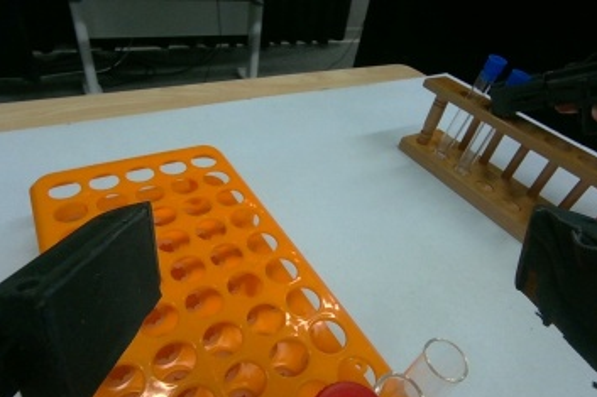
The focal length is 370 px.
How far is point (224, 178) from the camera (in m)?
0.296
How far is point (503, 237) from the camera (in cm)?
33.7
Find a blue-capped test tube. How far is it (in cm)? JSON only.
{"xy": [496, 63], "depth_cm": 32.4}
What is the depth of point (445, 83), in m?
0.371
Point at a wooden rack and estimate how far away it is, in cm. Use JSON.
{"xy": [503, 196], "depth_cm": 36.2}
